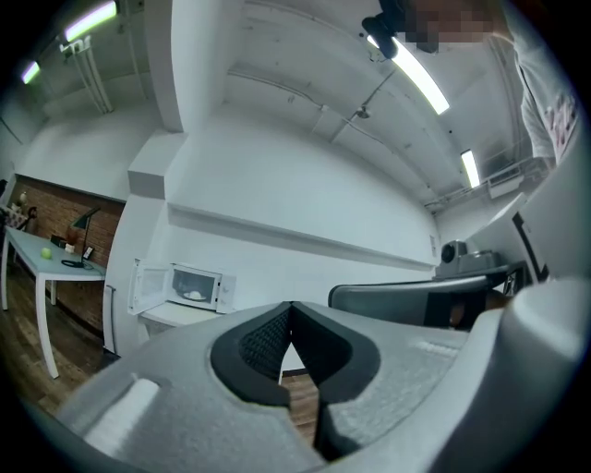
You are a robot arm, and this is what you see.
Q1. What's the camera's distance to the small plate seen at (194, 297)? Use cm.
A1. Around 75.2cm

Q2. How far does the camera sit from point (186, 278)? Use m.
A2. Around 0.759m

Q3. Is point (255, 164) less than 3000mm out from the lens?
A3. Yes

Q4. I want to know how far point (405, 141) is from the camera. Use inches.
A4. Around 71.2in

